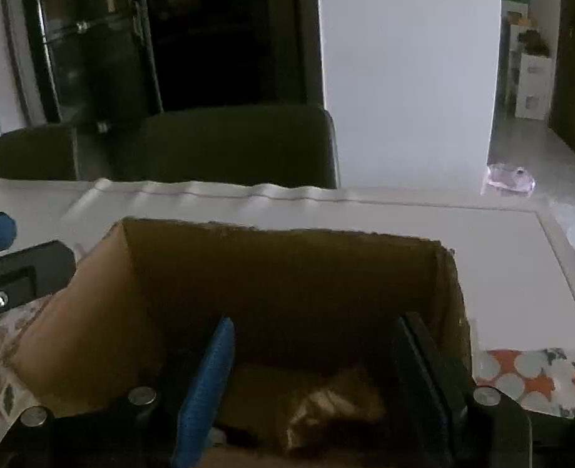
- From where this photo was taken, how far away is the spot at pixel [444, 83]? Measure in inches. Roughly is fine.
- Around 44 in.
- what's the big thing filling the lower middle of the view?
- an open brown box
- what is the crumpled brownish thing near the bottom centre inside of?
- the open cardboard box
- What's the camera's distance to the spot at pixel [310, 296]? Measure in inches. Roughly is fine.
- Approximately 10 in.
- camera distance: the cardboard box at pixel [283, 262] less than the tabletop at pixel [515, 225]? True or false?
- true
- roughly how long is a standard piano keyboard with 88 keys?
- about 1.2 metres
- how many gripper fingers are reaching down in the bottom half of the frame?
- There are two gripper fingers.
